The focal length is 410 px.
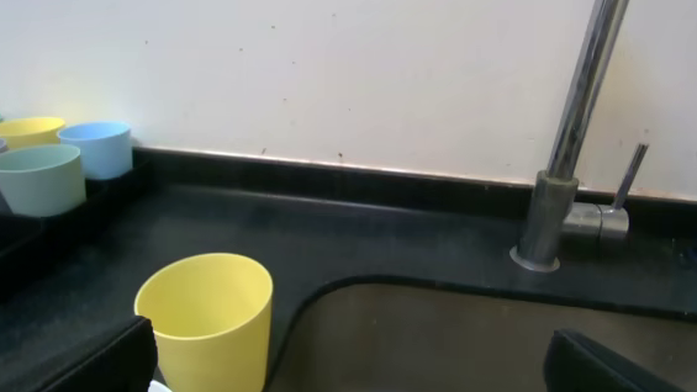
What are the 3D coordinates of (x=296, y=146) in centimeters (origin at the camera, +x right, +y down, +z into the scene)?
(-6.7, -6.4, 52.7)

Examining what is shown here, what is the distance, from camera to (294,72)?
1.609 feet

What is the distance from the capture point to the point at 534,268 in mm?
394

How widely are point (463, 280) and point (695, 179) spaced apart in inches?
13.08

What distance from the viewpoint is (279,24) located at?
1.545 feet

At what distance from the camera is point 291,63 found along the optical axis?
1.598 feet

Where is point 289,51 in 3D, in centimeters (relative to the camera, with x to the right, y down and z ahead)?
(-7.0, -17.1, 48.2)

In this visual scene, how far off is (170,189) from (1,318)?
0.786ft

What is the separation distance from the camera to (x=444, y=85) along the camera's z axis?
1.540ft

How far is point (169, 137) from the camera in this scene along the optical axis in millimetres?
551

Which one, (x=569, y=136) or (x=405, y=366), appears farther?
(x=569, y=136)

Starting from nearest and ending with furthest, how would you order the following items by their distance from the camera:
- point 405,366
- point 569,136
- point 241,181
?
point 405,366 → point 569,136 → point 241,181

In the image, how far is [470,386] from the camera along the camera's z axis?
11.19 inches

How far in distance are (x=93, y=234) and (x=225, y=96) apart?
22.0 cm

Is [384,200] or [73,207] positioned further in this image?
[384,200]

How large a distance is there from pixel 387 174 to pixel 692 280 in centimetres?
32.7

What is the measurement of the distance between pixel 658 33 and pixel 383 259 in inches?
14.60

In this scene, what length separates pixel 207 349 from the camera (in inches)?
8.28

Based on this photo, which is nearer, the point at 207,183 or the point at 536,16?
the point at 536,16

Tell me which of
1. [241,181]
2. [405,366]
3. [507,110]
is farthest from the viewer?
[241,181]

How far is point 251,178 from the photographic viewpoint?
52.4 centimetres

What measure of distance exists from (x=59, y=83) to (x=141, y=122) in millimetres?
118

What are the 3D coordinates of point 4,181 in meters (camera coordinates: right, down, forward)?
(-0.319, -0.013, 0.377)
